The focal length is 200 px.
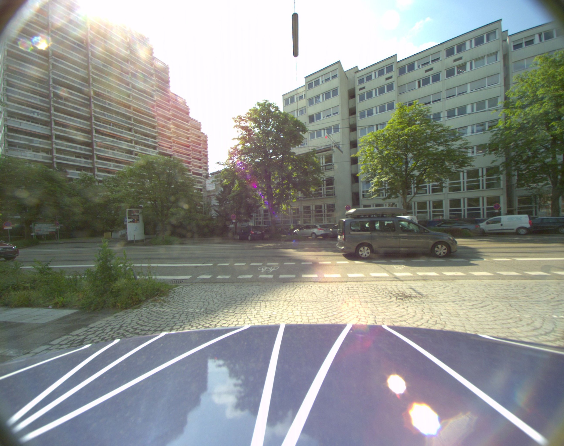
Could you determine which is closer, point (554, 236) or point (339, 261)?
point (339, 261)

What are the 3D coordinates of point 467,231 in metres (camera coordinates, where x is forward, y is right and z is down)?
(16.16, 15.08, 0.50)

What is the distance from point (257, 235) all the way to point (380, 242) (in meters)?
13.8

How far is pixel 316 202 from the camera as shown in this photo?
30.5m

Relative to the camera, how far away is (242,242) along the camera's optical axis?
1925 centimetres

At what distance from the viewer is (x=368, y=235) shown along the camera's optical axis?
7.43 m

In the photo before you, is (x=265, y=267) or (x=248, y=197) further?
(x=248, y=197)

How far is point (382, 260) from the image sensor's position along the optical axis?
796cm

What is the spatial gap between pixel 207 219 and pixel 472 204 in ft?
119

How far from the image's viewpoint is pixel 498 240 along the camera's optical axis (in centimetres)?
1197

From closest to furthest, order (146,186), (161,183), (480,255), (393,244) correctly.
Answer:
1. (393,244)
2. (480,255)
3. (161,183)
4. (146,186)

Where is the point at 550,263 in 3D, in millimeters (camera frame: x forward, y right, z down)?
(6400, 8654, 1248)

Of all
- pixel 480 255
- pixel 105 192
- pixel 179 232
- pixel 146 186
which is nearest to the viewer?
pixel 480 255

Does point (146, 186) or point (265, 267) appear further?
point (146, 186)

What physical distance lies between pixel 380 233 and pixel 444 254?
374cm

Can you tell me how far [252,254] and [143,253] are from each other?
8345 millimetres

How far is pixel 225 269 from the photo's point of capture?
8.21 m

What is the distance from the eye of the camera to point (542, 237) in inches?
491

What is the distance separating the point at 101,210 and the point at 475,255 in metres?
48.9

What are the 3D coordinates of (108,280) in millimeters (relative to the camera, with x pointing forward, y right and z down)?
(4300, -3781, 1198)

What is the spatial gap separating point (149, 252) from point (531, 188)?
143ft

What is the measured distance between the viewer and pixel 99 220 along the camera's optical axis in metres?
37.2

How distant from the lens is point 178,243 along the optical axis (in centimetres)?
1947
